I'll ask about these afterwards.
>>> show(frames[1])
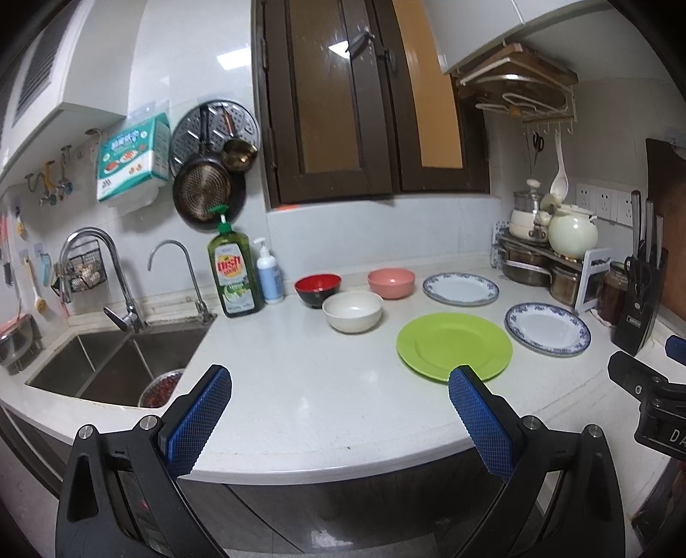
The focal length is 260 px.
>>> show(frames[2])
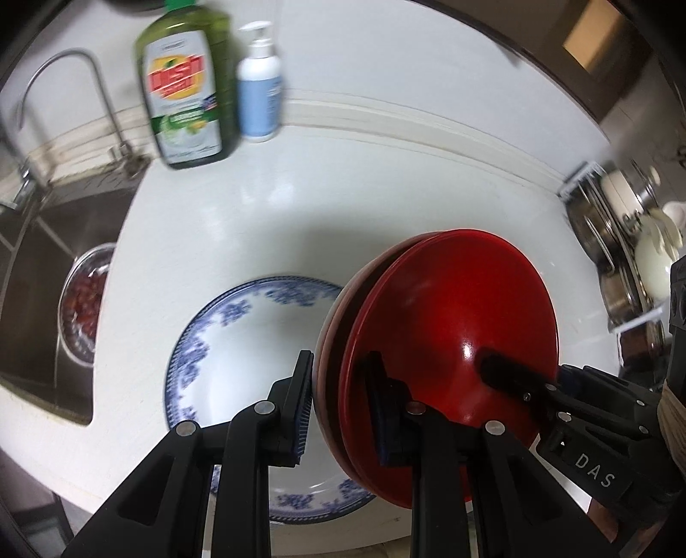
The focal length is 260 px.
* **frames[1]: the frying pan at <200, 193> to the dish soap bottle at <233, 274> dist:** 24.8 centimetres
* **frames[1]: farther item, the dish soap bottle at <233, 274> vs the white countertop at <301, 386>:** The dish soap bottle
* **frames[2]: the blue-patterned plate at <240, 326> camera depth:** 21.9 centimetres
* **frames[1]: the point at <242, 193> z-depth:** 65.6 centimetres
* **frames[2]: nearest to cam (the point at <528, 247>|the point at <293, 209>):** The point at <293, 209>
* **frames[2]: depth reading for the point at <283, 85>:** 30.0 centimetres
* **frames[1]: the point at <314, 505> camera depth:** 32.3 centimetres
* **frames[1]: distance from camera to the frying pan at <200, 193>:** 60.9 centimetres
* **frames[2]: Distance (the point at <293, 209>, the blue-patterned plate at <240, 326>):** 15.3 centimetres
